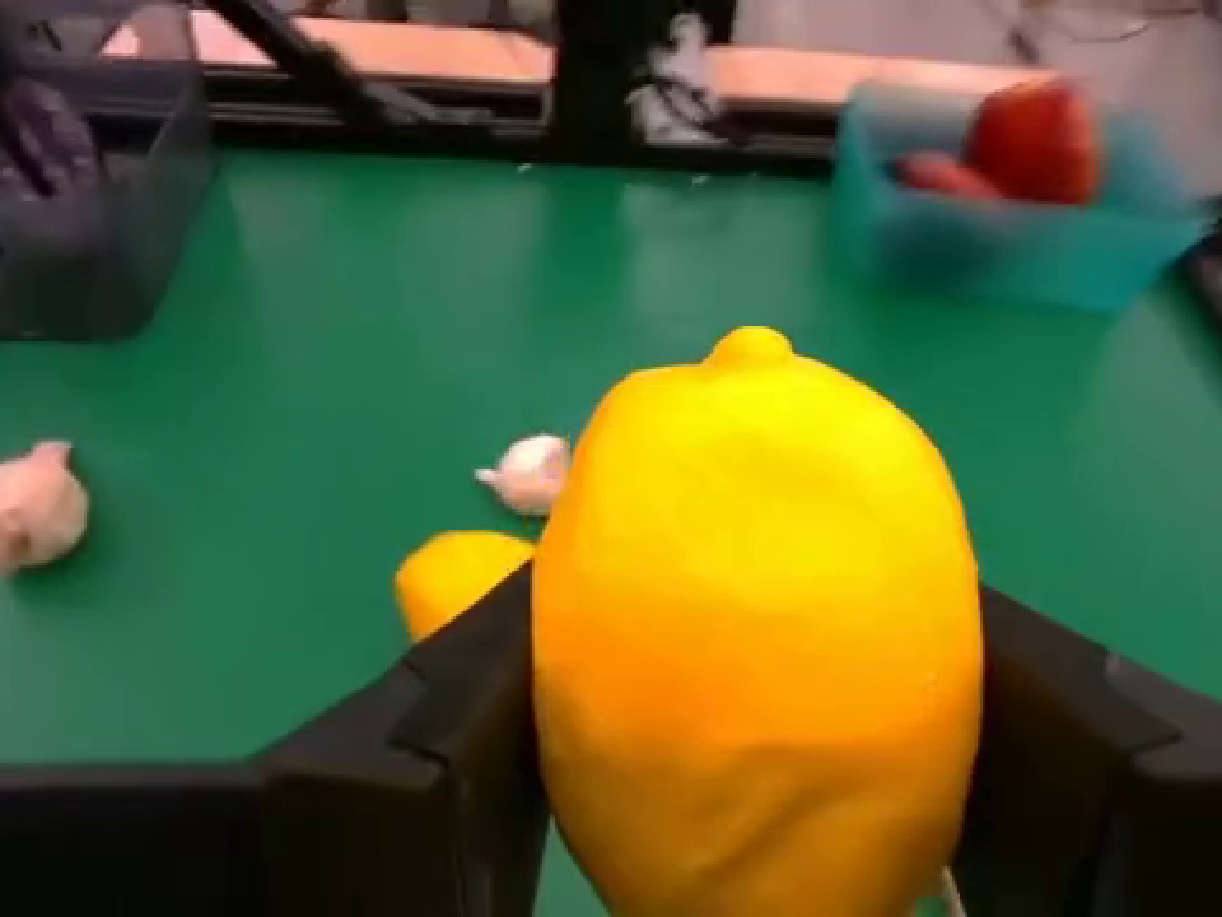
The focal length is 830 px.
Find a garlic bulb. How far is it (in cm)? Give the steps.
Position in the image: (24, 497)
Edges: (1, 464), (46, 560)
Apparent span = √((46 − 1)² + (560 − 464)²) = 106 px
Actual span ≈ 3.9 cm
Distance from the camera = focal length × actual span ÷ apparent span = 830 × 3.9 ÷ 106 = 30.5 cm
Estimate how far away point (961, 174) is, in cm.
49.1
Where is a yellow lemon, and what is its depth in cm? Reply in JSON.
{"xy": [759, 622], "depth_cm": 7.3}
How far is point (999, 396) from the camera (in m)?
0.451
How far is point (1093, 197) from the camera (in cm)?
50.4
